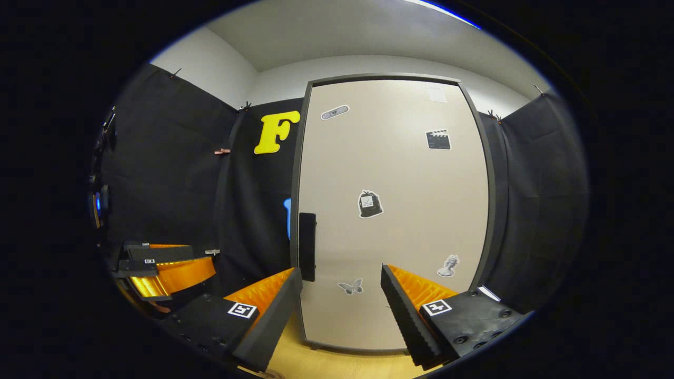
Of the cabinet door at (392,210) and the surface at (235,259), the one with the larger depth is the surface at (235,259).
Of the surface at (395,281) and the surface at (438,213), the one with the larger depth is the surface at (438,213).
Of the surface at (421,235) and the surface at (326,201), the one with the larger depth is the surface at (326,201).
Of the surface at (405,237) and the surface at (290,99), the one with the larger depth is the surface at (290,99).
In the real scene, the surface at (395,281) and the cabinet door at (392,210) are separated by 17.4 centimeters, point to point.
